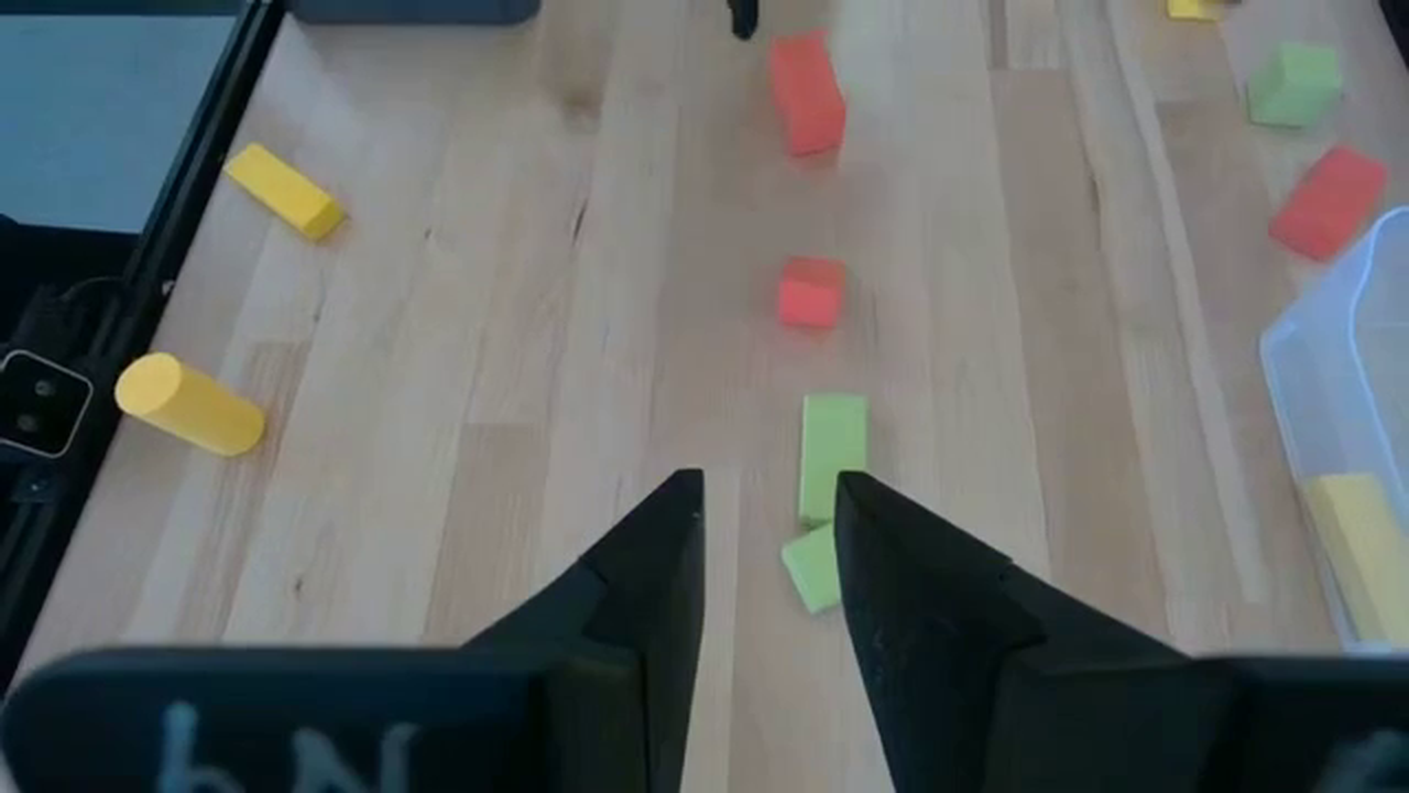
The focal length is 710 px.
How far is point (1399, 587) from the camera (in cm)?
28.7
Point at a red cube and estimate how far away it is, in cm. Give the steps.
Position in the image: (813, 291)
Opposite edges: (780, 290), (844, 296)
Size in pixels = √((844 − 780)² + (296 − 290)²) = 64 px
True size ≈ 3.2 cm
Distance from the camera = focal length × true size ÷ size in pixels = 710 × 3.2 ÷ 64 = 35.5 cm
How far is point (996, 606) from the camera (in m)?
0.065
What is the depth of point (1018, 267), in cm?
38.3
